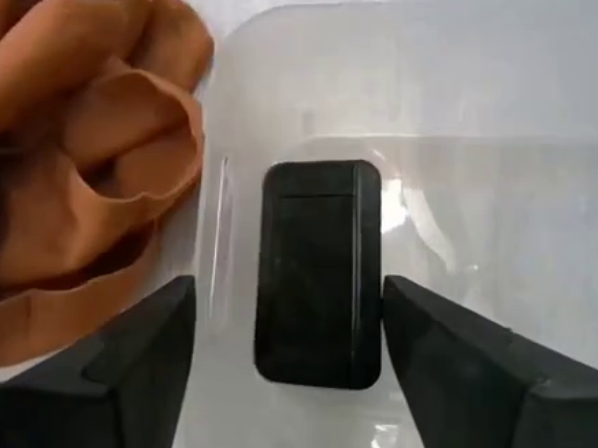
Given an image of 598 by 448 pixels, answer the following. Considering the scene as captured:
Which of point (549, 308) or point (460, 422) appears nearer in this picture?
point (460, 422)

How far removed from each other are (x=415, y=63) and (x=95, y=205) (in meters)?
0.16

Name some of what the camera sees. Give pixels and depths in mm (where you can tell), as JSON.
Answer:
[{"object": "clear tray", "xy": [524, 150]}, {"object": "orange cloth", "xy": [19, 176], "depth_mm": 175}, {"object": "black rectangular box", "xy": [318, 272], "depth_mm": 113}]

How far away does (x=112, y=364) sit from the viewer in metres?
0.06

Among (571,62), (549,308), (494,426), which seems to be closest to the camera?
(494,426)

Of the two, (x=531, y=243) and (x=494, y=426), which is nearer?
(x=494, y=426)

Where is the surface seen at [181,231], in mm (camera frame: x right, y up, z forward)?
(-56, -4, 207)

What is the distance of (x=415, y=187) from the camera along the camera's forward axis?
0.21m

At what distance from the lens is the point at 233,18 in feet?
0.77

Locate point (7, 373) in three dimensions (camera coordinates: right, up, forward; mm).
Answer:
(-138, -71, 195)

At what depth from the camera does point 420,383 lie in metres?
0.09

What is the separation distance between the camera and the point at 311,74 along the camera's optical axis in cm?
22.2

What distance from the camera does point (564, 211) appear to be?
19.9cm

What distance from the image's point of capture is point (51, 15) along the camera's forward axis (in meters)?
0.16

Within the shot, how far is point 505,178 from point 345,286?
0.414 feet

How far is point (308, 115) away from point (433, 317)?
15.1 cm

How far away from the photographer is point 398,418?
0.18 meters

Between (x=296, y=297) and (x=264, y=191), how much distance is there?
0.097ft
